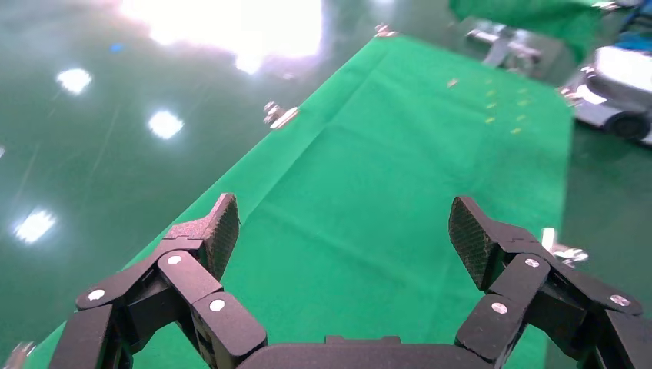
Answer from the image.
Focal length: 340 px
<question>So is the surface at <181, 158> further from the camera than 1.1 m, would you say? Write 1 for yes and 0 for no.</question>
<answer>0</answer>
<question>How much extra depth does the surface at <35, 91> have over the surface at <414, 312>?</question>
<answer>I'd say 0.196 m.</answer>
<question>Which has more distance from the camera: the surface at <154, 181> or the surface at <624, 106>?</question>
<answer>That would be the surface at <624, 106>.</answer>
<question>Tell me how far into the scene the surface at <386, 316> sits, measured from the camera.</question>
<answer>It's about 0.490 m away.</answer>
